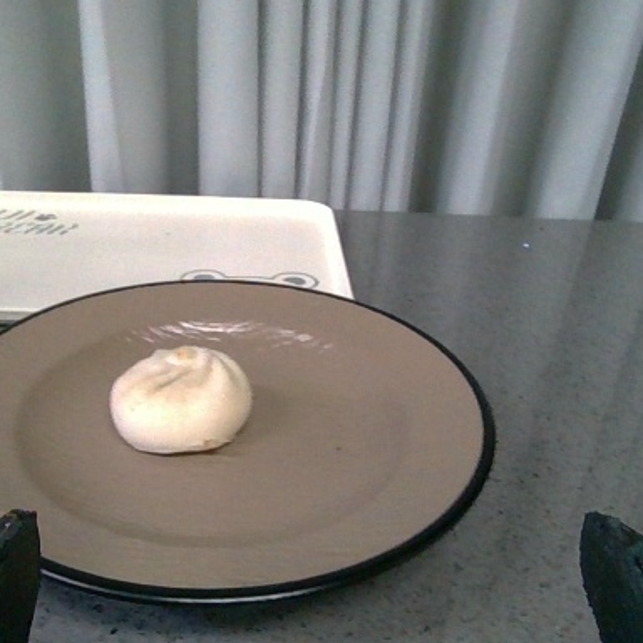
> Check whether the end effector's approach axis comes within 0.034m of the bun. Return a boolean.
False
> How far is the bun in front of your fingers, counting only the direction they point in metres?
Still 0.147m.
